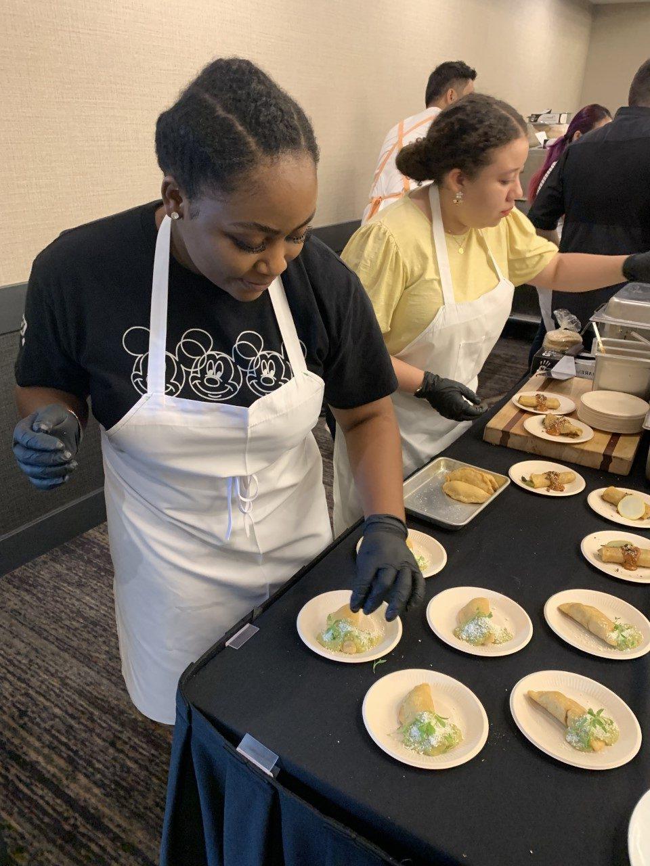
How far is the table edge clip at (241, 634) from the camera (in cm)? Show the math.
Edges: (228, 647), (253, 625)
True size ≈ 5.3 cm
Size in pixels = sqrt((253 - 228)^2 + (647 - 625)^2) = 33 px
Focal length ≈ 620 px
Distance from the camera = focal length * true size / size in pixels = 620 * 5.3 / 33 = 99.6 cm
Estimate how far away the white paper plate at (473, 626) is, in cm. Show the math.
Edges: (426, 609), (532, 635)
True size ≈ 18.0 cm
Size in pixels = sqrt((532 - 426)^2 + (635 - 609)^2) = 109 px
Distance from the camera = focal length * true size / size in pixels = 620 * 18.0 / 109 = 102.4 cm
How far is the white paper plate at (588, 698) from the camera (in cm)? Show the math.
Edges: (512, 689), (638, 752)
True size ≈ 19.2 cm
Size in pixels = sqrt((638 - 512)^2 + (752 - 689)^2) = 141 px
Distance from the camera = focal length * true size / size in pixels = 620 * 19.2 / 141 = 84.4 cm
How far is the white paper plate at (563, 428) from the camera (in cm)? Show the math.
Edges: (523, 424), (594, 435)
True size ≈ 18.1 cm
Size in pixels = sqrt((594 - 523)^2 + (435 - 424)^2) = 72 px
Distance from the camera = focal length * true size / size in pixels = 620 * 18.1 / 72 = 155.9 cm
